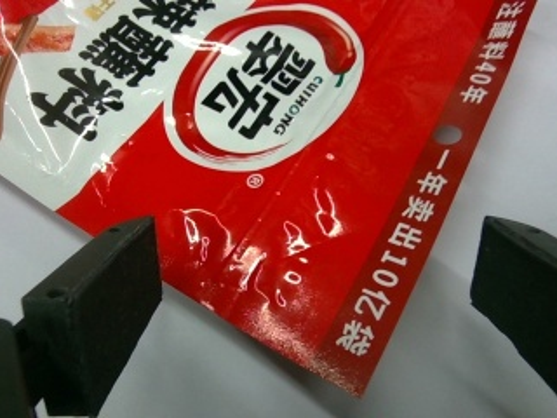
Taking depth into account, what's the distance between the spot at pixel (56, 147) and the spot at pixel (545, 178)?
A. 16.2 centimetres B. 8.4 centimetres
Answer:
A.
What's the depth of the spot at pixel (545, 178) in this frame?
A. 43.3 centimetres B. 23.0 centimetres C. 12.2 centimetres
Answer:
C.
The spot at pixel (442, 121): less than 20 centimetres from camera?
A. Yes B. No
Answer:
A.
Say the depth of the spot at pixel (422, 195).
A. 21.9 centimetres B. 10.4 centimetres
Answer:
B.
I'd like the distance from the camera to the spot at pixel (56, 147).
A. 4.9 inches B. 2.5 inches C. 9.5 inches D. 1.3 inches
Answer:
A.
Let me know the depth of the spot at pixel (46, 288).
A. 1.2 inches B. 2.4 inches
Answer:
B.
